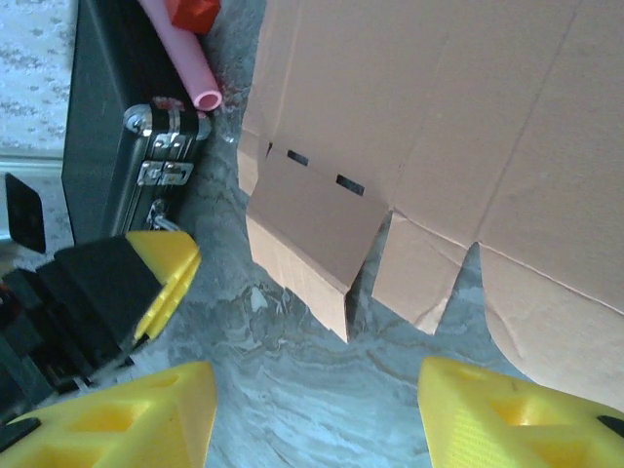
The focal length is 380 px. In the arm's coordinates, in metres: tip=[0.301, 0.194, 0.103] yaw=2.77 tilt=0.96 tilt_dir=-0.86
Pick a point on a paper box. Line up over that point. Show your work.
Paper box: pixel (464, 117)
Spot straight below the gripper: (491, 316)
Error right in the picture ≈ -0.010 m
Error up in the picture ≈ 0.077 m
Picture right, in the arm's axes = (cos(yaw), sin(yaw)) = (cos(2.77), sin(2.77)) = (-0.932, 0.363)
Picture up, in the arm's axes = (-sin(yaw), cos(yaw)) = (-0.363, -0.932)
Move = error right × picture right + error up × picture up = -0.010 × (-0.932, 0.363) + 0.077 × (-0.363, -0.932) = (-0.019, -0.075) m
New position = tip + move = (0.301, 0.194) + (-0.019, -0.075) = (0.282, 0.119) m
Distance to move = √((-0.019)² + (-0.075)²) = 0.077 m
Lined up before the move (within 0.02 m)? 0.077 ≥ 0.02, so no
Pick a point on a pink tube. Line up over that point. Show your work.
Pink tube: pixel (180, 43)
Spot straight below the gripper: (491, 316)
Error right in the picture ≈ -0.224 m
Error up in the picture ≈ 0.175 m
Picture right, in the arm's axes = (cos(yaw), sin(yaw)) = (cos(2.77), sin(2.77)) = (-0.932, 0.363)
Picture up, in the arm's axes = (-sin(yaw), cos(yaw)) = (-0.363, -0.932)
Move = error right × picture right + error up × picture up = -0.224 × (-0.932, 0.363) + 0.175 × (-0.363, -0.932) = (0.145, -0.244) m
New position = tip + move = (0.301, 0.194) + (0.145, -0.244) = (0.446, -0.050) m
Distance to move = √(0.145² + (-0.244)²) = 0.284 m
Lined up before the move (within 0.02 m)? 0.284 ≥ 0.02, so no
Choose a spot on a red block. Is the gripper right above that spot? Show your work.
Red block: pixel (191, 15)
Spot straight below the gripper: (491, 316)
Error right in the picture ≈ -0.211 m
Error up in the picture ≈ 0.192 m
Picture right, in the arm's axes = (cos(yaw), sin(yaw)) = (cos(2.77), sin(2.77)) = (-0.932, 0.363)
Picture up, in the arm's axes = (-sin(yaw), cos(yaw)) = (-0.363, -0.932)
Move = error right × picture right + error up × picture up = -0.211 × (-0.932, 0.363) + 0.192 × (-0.363, -0.932) = (0.127, -0.256) m
New position = tip + move = (0.301, 0.194) + (0.127, -0.256) = (0.428, -0.062) m
Distance to move = √(0.127² + (-0.256)²) = 0.286 m
Lined up (within 0.02 m)? 0.286 ≥ 0.02, so no
